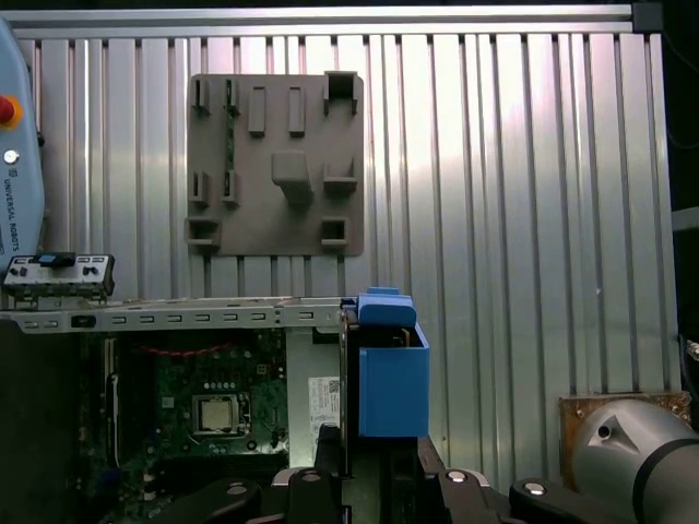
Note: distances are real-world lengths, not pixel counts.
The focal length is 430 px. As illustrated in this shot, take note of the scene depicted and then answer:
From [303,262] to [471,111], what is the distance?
0.278 meters

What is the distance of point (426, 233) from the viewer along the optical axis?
0.524m

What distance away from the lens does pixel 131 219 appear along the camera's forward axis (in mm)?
510

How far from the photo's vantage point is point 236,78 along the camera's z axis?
0.513 metres

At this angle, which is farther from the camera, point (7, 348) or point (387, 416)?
point (7, 348)

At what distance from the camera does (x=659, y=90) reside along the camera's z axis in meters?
0.544

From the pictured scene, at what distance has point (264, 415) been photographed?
492mm

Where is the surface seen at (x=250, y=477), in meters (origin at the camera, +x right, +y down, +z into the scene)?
(-0.112, 0.237, 0.484)

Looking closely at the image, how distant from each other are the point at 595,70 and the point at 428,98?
0.715 ft

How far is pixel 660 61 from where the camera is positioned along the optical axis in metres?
0.544

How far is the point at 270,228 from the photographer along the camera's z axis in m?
0.511

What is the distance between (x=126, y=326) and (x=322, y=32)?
41.1 centimetres

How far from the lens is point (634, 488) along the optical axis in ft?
1.398

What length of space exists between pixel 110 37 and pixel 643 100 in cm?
66.7

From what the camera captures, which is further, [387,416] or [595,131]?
[595,131]

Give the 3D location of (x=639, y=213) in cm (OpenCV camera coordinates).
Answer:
(36.2, -6.8, 53.5)

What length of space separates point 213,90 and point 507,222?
0.387 m

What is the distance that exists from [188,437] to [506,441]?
0.375 metres

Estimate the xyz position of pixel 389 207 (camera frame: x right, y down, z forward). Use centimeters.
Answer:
(4.7, -7.2, 52.4)

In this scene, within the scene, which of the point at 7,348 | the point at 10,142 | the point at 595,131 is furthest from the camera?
the point at 595,131

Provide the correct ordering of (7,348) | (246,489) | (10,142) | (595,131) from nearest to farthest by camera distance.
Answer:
(246,489)
(7,348)
(10,142)
(595,131)

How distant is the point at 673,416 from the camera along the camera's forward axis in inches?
18.80

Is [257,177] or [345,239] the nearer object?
[345,239]
